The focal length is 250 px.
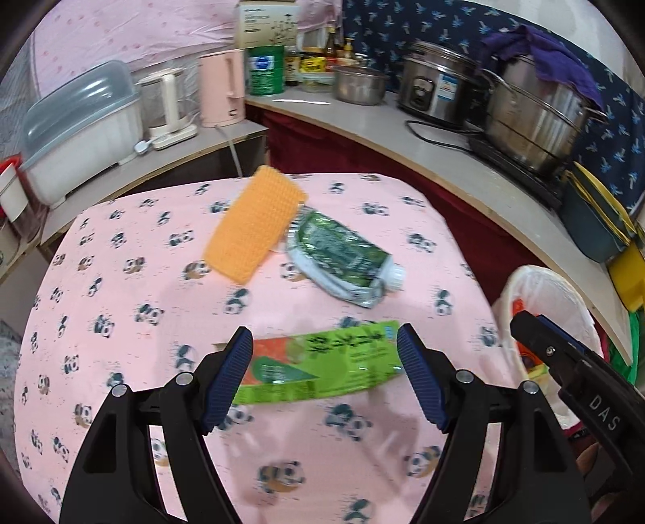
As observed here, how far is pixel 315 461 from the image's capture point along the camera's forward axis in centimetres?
14.6

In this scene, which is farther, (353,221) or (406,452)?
(353,221)

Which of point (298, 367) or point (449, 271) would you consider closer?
point (298, 367)

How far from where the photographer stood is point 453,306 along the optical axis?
0.245m

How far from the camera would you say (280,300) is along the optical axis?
0.794 feet

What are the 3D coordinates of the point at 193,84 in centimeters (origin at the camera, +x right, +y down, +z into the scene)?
(-46.2, -62.8, 62.3)

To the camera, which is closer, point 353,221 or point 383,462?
point 383,462

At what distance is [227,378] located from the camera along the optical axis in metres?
0.079

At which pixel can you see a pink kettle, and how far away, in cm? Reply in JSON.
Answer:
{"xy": [224, 88], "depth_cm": 53.9}

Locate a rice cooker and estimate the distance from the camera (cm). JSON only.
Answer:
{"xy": [440, 88], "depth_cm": 51.8}

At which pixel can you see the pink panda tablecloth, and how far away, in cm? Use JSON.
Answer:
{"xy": [121, 306], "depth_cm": 21.4}

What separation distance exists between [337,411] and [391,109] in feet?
2.623

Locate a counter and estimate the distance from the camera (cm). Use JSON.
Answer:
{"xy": [435, 137], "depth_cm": 52.4}

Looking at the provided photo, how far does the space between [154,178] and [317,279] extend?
1.640 feet

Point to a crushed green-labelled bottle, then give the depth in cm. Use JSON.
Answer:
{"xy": [342, 258], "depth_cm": 26.3}

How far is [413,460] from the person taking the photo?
14.5cm

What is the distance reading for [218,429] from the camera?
0.507 ft

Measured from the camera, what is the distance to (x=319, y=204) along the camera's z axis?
0.343 meters

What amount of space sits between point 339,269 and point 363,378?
0.113 metres

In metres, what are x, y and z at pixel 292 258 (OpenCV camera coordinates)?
(-0.034, -0.004, 0.267)

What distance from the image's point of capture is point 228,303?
0.234 meters

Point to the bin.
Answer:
(540, 290)

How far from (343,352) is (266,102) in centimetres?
72.9
